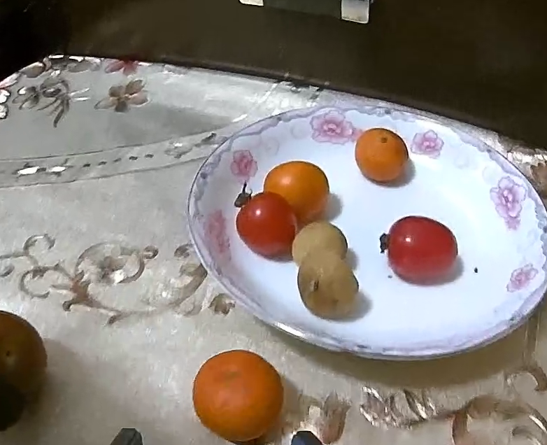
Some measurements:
Query: Please identify which of the surface at (233,127) and the surface at (29,426) is nearest the camera. Tell me briefly.
Result: The surface at (29,426), it seems.
Query: What is the Euclidean distance between the surface at (338,406) and the surface at (29,426)? Report lengths in centimeters. No need to be exact. Tell me briefly.
Result: roughly 13 cm
Query: What distance is the surface at (285,2) from the camera at? Report lengths in centimeters. No need to be exact. Tell me briefly.
Result: Approximately 32 cm.
